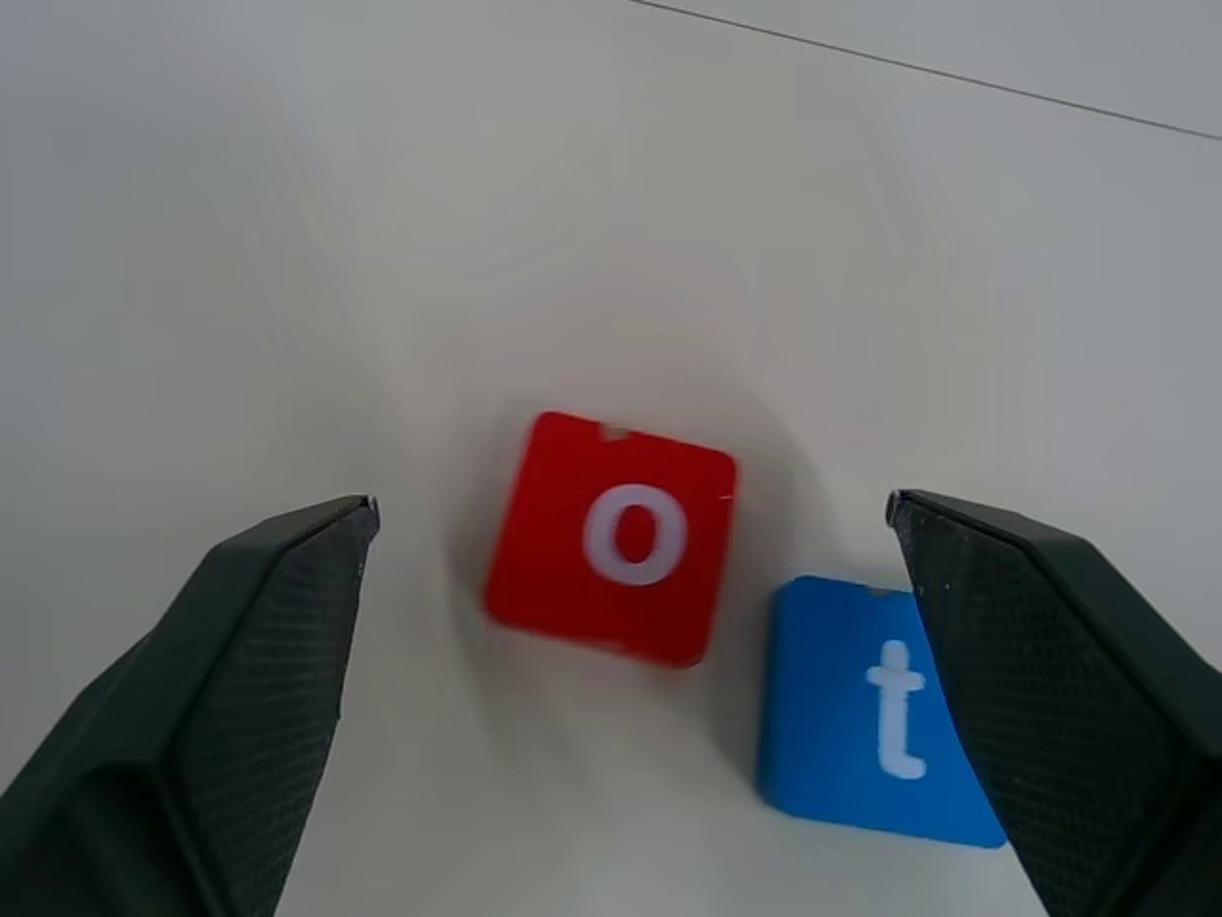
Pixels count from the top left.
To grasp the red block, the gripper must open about 3.3 cm.
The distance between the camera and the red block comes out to 11.3 cm.
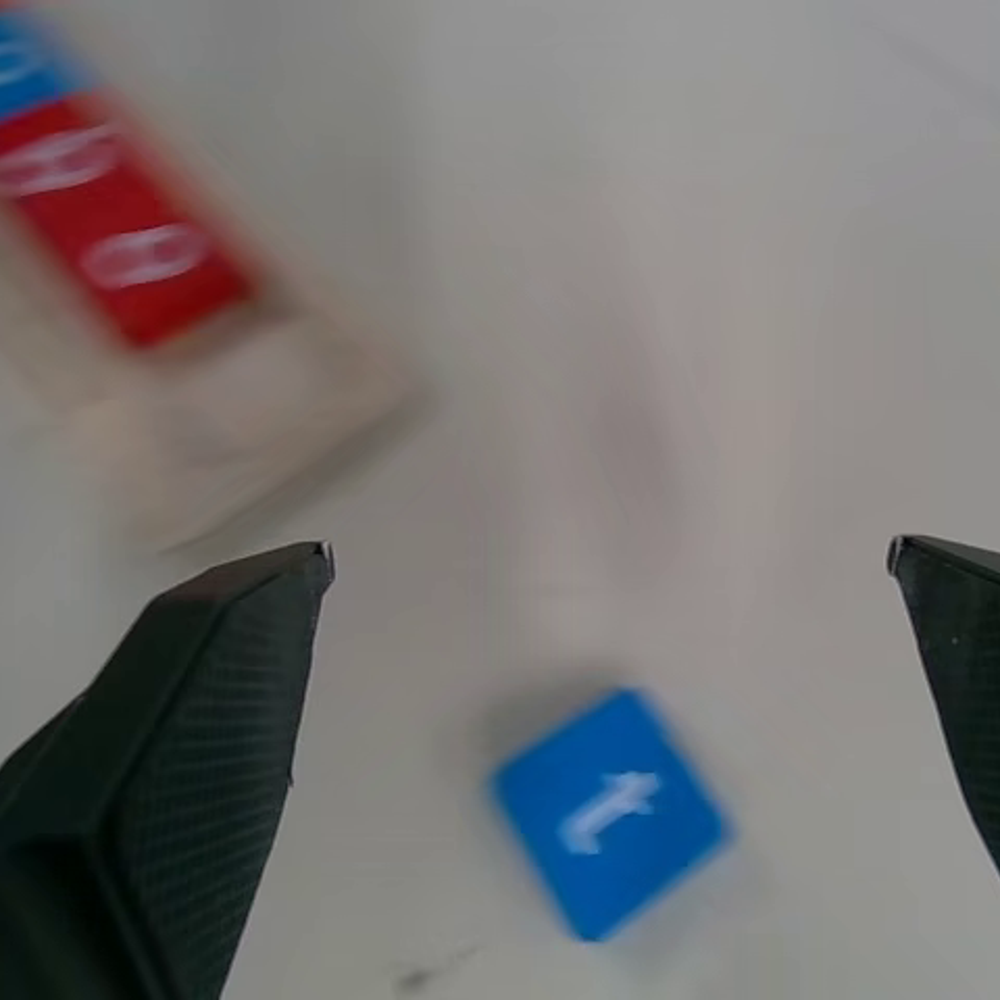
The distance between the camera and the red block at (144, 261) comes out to 19.3 cm.
